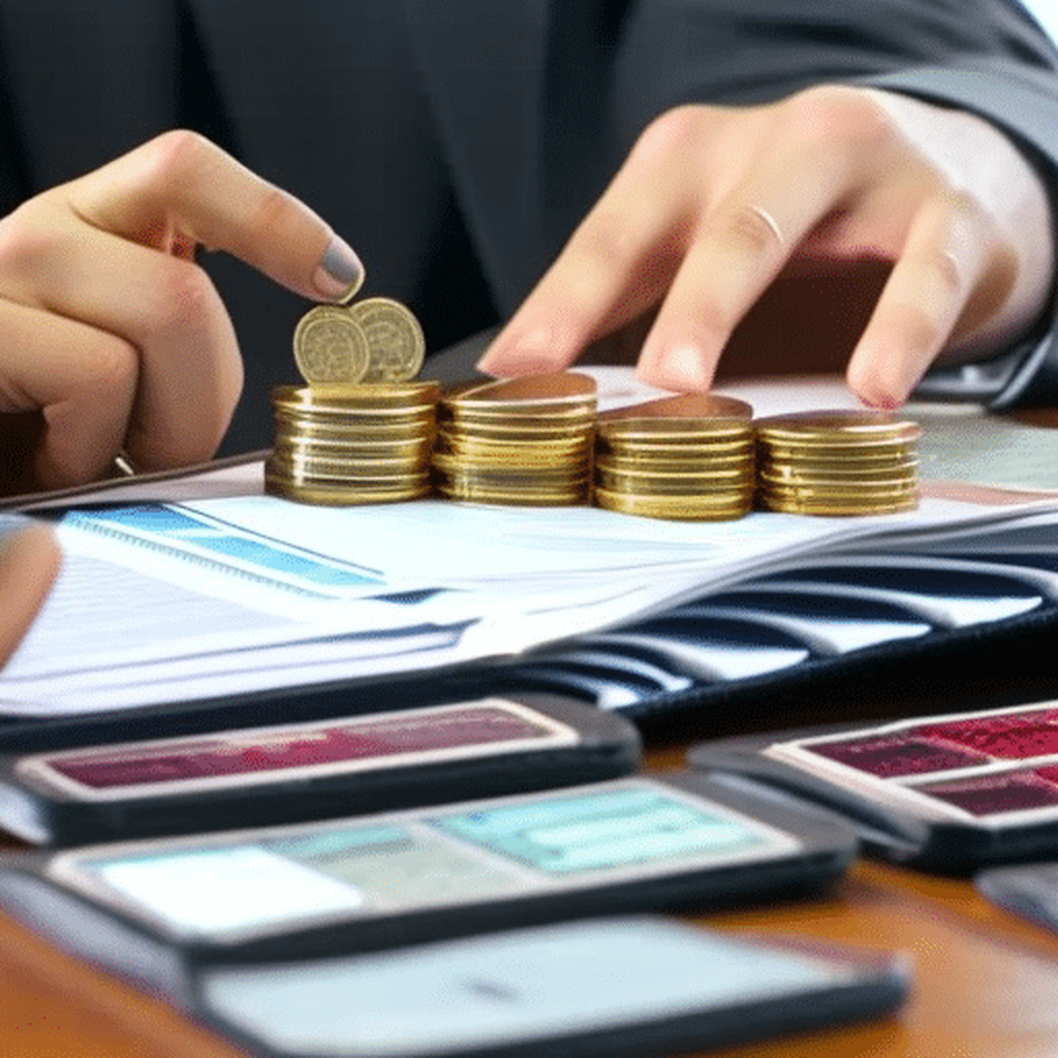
The coin stack at pixel <354, 410> is roughly 2.7 cm across.
The coin at pixel <837, 463> and the coin stack at pixel <354, 410> are 7.9 cm apart.
Along its longest axis, the gold coin at pixel <837, 428> measures 2.6 cm.
In the real world, the longest dimension of the coin at pixel <837, 463> is about 2.5 cm.
